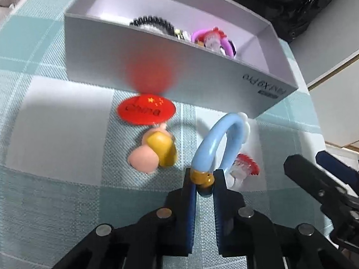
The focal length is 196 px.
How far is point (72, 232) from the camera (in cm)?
8.7
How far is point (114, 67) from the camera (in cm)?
11.8
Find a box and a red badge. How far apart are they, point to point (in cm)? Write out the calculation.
Box: at (171, 77), depth ~ 13.3 cm
Red badge: at (147, 109), depth ~ 12.8 cm
Gap across the image ~ 2.8 cm
Depth gap = 13.3 - 12.8 = 0.5 cm
Total distance = sqrt(gap across the image**2 + depth gap**2) = sqrt(2.8**2 + 0.5**2) = 2.8 cm
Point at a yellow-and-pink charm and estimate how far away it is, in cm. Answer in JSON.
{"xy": [156, 154], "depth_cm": 11.7}
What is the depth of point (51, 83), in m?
0.113
